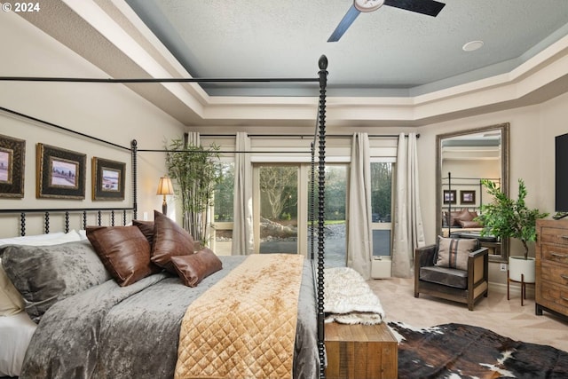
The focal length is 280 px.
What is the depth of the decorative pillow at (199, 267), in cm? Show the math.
Edge pixels: (179, 277), (214, 253)
Actual size ≈ 31.7 cm
Apparent size = √((214 − 179)² + (277 − 253)²) = 42 px
Distance = focal length × actual size ÷ apparent size = 280 × 31.7 ÷ 42 = 211.3 cm
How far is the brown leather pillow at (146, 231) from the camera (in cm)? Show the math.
Edge pixels: (133, 220), (153, 243)
Actual size ≈ 25.7 cm
Apparent size = √((153 − 133)² + (243 − 220)²) = 30 px
Distance = focal length × actual size ÷ apparent size = 280 × 25.7 ÷ 30 = 239.9 cm
